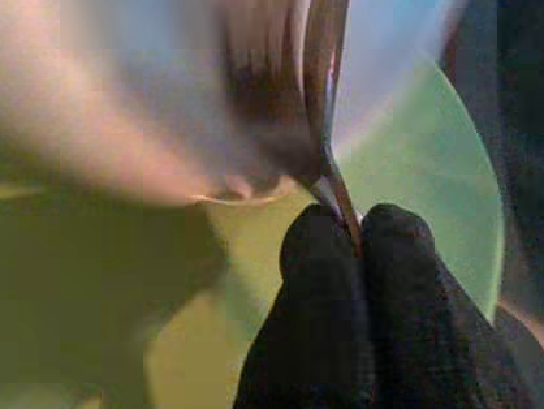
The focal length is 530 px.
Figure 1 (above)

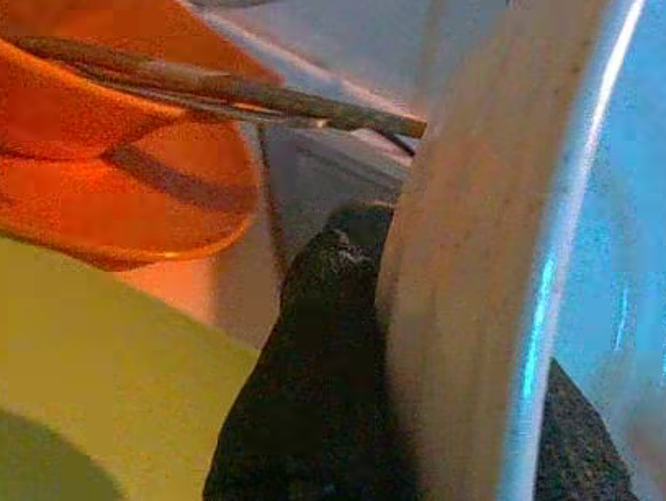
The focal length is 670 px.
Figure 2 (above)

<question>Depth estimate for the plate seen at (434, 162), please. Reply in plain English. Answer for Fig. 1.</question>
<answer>Depth: 16.1 cm.</answer>
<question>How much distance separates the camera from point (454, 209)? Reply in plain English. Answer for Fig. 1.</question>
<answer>About 15.7 cm from the camera.</answer>
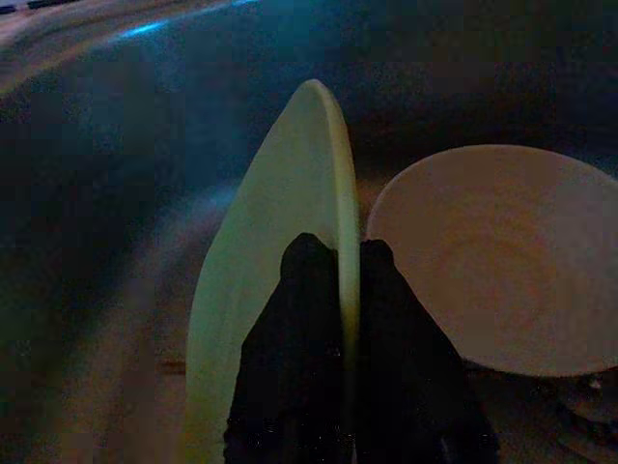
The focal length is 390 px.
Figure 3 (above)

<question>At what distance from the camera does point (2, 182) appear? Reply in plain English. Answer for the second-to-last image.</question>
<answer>Its depth is about 23.7 cm.</answer>
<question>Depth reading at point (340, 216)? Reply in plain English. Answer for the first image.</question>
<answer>Point (340, 216) sits about 9.4 cm away.</answer>
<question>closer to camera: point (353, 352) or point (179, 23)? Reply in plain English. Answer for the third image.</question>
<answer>Going with point (353, 352).</answer>
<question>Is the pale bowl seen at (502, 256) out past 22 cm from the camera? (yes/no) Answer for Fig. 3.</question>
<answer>yes</answer>
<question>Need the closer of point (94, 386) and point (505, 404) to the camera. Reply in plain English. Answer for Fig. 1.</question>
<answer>It looks like point (505, 404) is nearer.</answer>
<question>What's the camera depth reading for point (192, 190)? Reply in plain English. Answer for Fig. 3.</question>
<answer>33.9 cm.</answer>
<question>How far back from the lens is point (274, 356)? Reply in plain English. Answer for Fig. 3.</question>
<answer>Roughly 6.1 cm.</answer>
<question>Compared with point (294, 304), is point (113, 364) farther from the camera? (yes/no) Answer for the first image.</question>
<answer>yes</answer>
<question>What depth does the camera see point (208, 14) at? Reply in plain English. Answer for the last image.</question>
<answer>Roughly 26.2 cm from the viewpoint.</answer>
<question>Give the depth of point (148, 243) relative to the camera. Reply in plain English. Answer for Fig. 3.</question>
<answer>Close to 32.8 cm.</answer>
